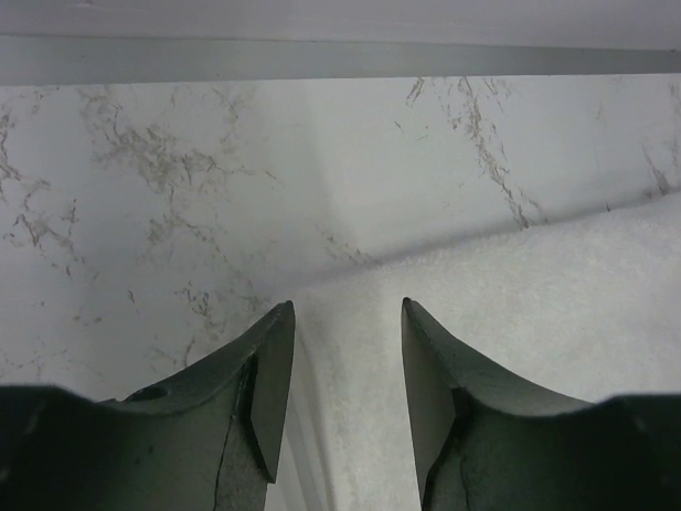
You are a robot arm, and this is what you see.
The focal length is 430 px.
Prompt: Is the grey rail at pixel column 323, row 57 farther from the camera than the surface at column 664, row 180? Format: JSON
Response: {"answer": false}

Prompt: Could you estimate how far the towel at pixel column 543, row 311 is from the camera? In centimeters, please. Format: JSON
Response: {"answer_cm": 22.0}

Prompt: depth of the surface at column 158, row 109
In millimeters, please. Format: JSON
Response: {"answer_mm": 164}

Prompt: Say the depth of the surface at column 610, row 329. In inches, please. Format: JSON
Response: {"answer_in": 9.8}

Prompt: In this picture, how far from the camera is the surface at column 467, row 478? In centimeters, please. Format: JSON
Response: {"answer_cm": 6.7}

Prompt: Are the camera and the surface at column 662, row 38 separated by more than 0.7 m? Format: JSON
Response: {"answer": false}

